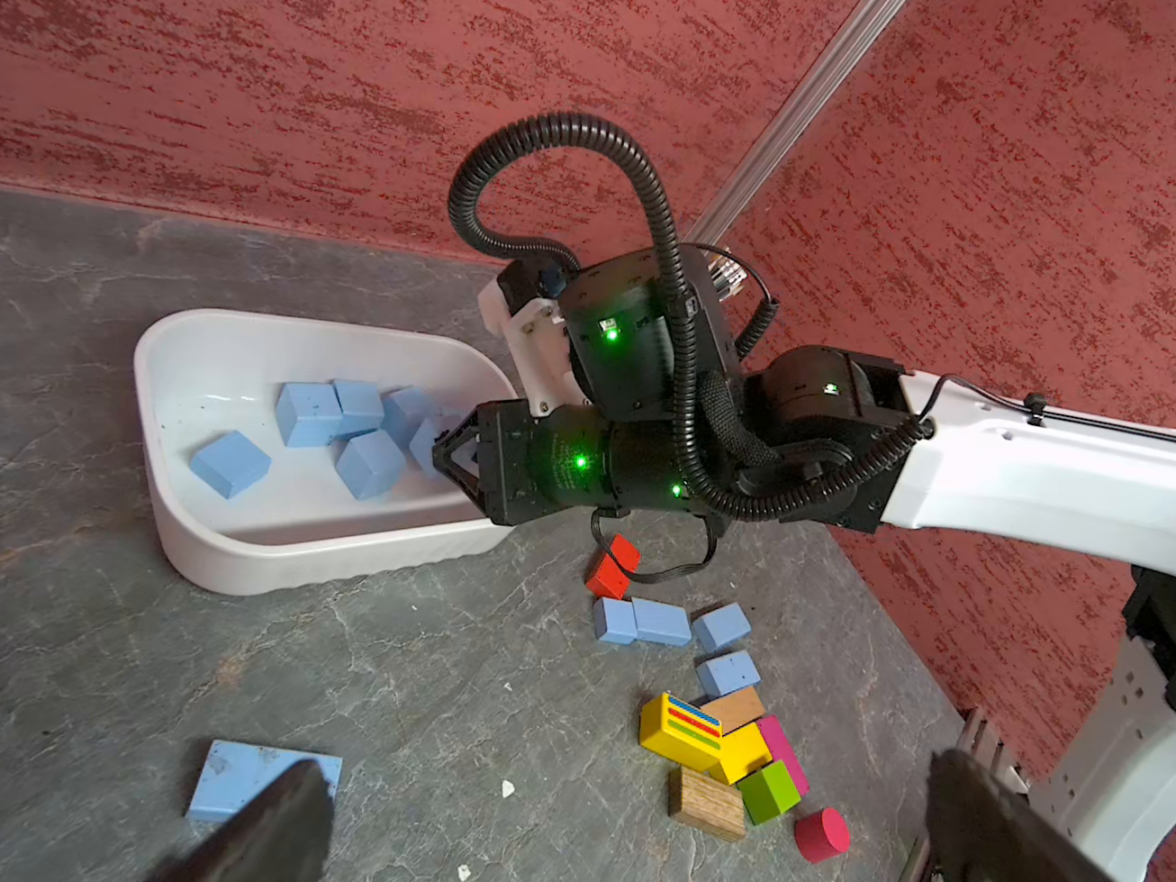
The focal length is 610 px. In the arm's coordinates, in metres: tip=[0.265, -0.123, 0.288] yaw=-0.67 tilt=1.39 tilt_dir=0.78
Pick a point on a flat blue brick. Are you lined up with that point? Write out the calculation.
Flat blue brick: at (239, 774)
Going straight down, the gripper lands: below the image
Offset right in the image ≈ -0.042 m
Offset up in the image ≈ 0.085 m
Image right, in the arm's axes = (cos(yaw), sin(yaw)) = (cos(-0.67), sin(-0.67)) = (0.784, -0.621)
Image up, in the arm's axes = (-sin(yaw), cos(yaw)) = (0.621, 0.784)
Move = offset right × image right + offset up × image up = -0.042 × (0.784, -0.621) + 0.085 × (0.621, 0.784) = (0.020, 0.093) m
Target = tip + move = (0.265, -0.123) + (0.020, 0.093) = (0.285, -0.030) m
Distance to move = √(0.020² + 0.093²) = 0.095 m
Lined up (within 0.02 m)? 0.095 ≥ 0.02, so no
